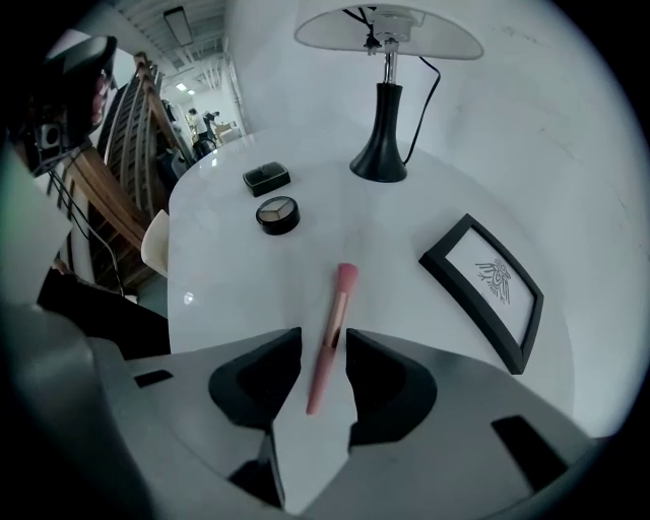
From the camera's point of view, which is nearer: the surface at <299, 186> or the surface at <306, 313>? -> the surface at <306, 313>
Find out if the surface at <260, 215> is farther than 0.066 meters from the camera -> yes
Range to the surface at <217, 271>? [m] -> around 0.147 meters
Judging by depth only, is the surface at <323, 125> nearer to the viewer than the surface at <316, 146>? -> no
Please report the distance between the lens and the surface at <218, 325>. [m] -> around 0.116 meters
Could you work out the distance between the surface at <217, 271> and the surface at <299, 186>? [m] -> around 0.162 meters
